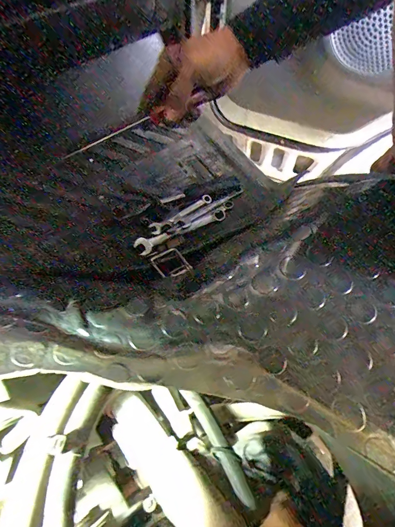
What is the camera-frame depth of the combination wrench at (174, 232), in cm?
52.6
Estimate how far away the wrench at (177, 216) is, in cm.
53.8
